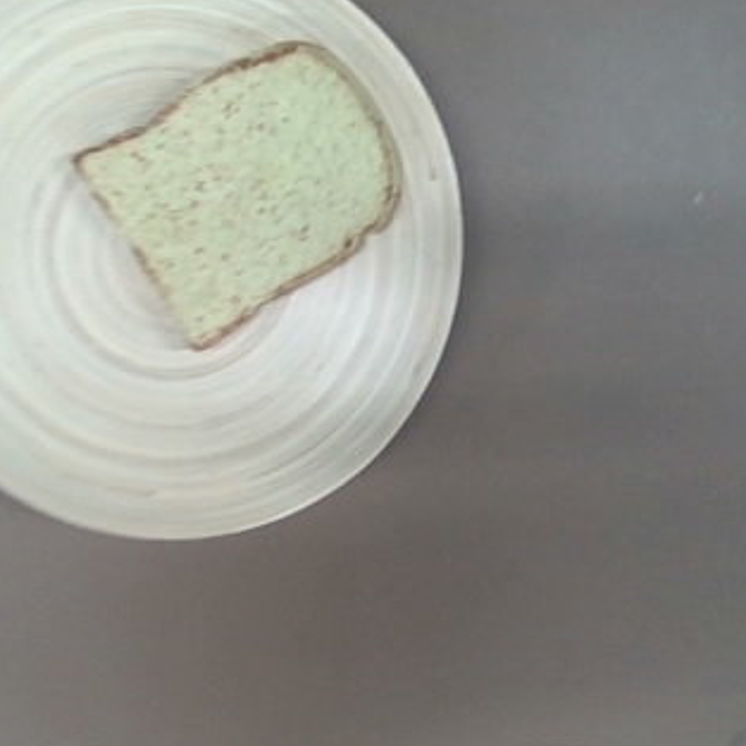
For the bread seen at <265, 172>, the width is 14.0 cm.
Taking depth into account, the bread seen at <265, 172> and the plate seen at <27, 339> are 15.3 cm apart.
